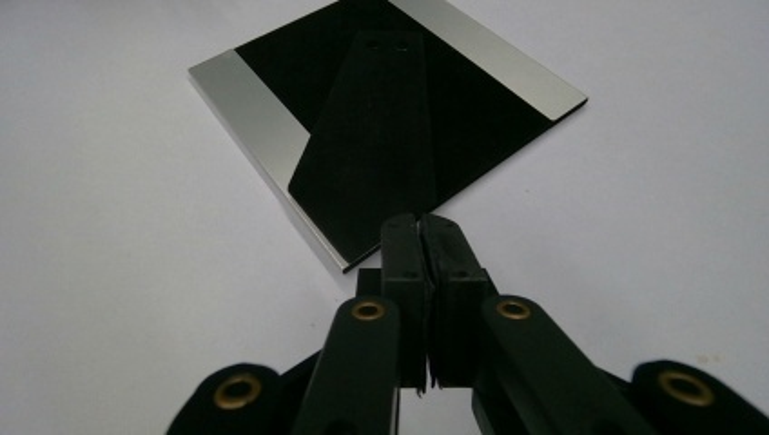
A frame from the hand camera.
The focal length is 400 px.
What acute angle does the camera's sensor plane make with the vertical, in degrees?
60
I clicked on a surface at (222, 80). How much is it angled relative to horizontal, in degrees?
2
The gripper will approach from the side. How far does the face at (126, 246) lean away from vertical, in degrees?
90
